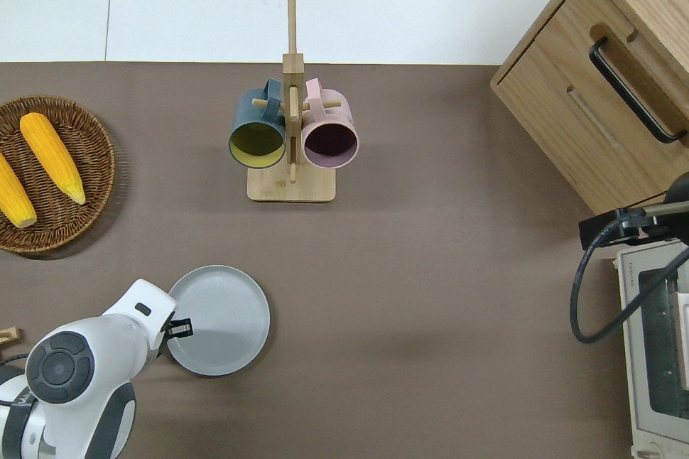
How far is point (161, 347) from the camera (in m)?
0.695
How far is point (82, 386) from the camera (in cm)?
49.0
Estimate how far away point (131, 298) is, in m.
0.642
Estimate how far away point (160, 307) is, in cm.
64.3
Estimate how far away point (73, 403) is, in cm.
49.2
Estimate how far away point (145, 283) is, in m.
0.652
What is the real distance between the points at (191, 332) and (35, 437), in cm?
27.1
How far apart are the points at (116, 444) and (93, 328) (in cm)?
13.7
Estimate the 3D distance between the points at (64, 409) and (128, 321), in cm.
13.8
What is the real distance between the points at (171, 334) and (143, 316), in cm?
10.5
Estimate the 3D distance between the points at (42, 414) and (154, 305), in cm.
18.3
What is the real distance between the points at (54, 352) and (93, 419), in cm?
8.7
